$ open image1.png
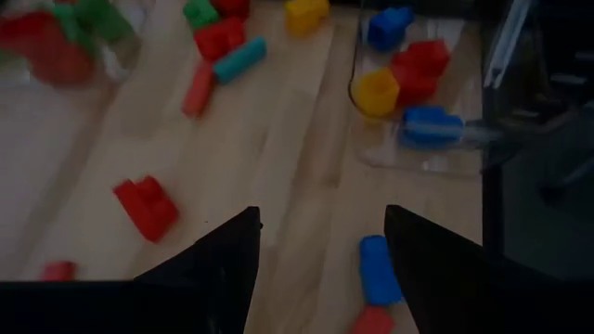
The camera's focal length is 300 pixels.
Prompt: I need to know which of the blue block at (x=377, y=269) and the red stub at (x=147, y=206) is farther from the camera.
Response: the red stub

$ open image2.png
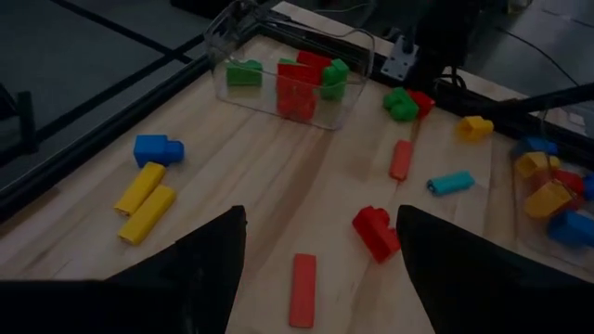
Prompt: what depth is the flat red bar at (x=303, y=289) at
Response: about 0.324 meters

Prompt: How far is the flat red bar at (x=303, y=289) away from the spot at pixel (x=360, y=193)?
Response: about 0.168 meters

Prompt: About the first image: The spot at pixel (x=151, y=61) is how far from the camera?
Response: about 0.412 meters

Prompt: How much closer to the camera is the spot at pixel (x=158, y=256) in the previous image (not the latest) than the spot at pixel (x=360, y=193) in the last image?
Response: 0.129 meters

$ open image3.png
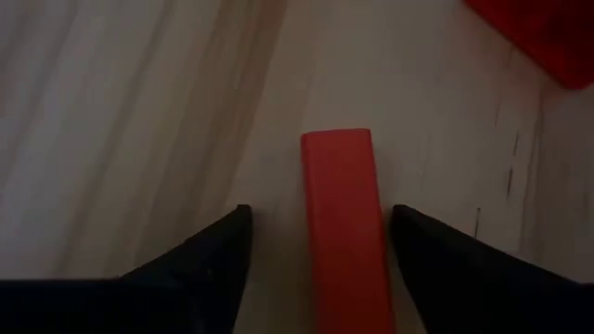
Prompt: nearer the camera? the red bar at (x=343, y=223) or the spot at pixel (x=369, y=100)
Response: the red bar at (x=343, y=223)

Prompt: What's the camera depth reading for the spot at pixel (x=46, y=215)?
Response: about 0.106 meters

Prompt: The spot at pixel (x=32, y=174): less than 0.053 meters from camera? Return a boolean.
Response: false

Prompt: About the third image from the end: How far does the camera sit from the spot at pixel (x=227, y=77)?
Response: about 0.382 meters

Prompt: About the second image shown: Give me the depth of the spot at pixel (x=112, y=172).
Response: about 0.390 meters

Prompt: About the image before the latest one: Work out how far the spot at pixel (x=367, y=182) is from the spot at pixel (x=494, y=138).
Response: about 0.301 meters

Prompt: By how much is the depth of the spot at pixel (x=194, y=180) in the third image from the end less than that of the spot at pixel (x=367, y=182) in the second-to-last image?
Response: 0.111 meters

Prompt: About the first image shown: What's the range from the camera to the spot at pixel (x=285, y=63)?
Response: about 0.398 meters

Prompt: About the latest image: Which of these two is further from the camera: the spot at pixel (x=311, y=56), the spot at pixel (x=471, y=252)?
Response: the spot at pixel (x=311, y=56)

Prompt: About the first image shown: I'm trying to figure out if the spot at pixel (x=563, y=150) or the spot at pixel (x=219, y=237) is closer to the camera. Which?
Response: the spot at pixel (x=219, y=237)

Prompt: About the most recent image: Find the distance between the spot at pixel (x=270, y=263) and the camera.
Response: about 0.103 meters

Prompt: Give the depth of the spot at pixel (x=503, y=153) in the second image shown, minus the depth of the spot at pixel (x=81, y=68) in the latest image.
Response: 0.424 meters

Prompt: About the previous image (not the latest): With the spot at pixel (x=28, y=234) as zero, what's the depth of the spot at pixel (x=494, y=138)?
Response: about 0.236 meters

